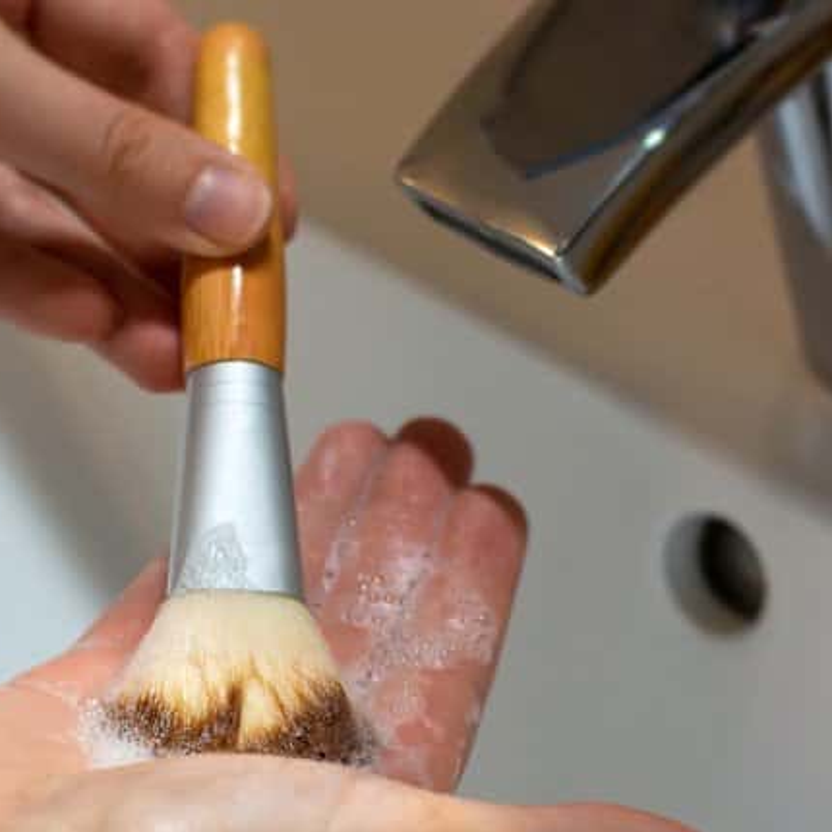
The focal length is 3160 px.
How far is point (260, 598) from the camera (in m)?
0.603
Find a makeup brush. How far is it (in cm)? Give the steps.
Pixel: (237, 494)
Edges: (237, 24), (237, 749)
Size in the image = 749 - 24 = 725 px
Physical size ≈ 14.0 cm
Depth = focal length · physical size / size in the image = 3160 · 14.0 / 725 = 61.0 cm
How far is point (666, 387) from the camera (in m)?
0.712
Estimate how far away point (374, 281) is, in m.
0.746
